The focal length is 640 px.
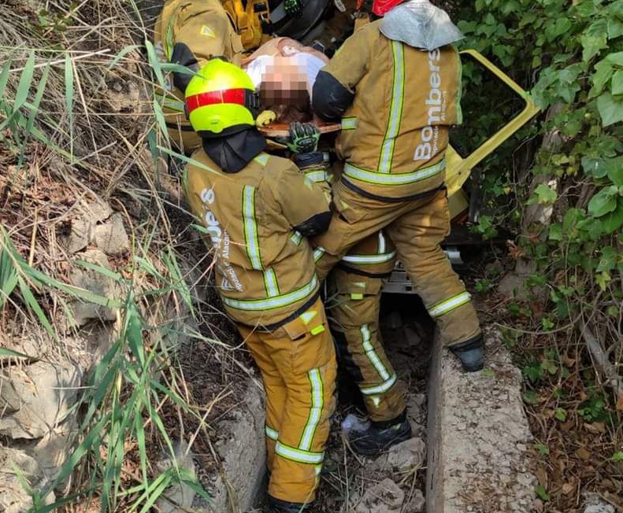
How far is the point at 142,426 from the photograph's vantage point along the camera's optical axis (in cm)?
222

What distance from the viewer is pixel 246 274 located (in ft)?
10.2

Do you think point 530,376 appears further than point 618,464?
Yes

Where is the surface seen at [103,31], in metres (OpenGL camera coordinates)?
(-1.13, 1.23, -3.48)

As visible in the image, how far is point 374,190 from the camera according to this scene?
11.3 ft

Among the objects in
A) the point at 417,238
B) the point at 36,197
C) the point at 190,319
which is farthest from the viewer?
the point at 417,238

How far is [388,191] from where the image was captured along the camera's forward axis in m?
3.45

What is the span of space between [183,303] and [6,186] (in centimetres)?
94

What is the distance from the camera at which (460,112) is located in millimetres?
3571

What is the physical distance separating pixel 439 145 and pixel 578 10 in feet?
4.01

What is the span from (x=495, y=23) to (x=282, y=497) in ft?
9.58

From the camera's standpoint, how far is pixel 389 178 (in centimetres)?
343

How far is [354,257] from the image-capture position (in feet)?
12.4

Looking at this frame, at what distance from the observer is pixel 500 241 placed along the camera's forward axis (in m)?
4.48

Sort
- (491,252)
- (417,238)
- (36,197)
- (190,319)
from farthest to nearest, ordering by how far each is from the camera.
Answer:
(491,252)
(417,238)
(190,319)
(36,197)

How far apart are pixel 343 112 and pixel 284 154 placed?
398 millimetres

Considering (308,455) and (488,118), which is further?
(488,118)

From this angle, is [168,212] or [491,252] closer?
[168,212]

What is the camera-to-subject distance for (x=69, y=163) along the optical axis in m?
2.87

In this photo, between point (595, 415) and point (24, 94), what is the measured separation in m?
2.79

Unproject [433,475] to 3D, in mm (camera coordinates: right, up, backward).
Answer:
(621, -1110, -3318)

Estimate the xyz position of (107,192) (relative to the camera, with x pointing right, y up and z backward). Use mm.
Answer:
(-906, 288, -2879)

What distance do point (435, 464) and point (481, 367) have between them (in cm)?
62
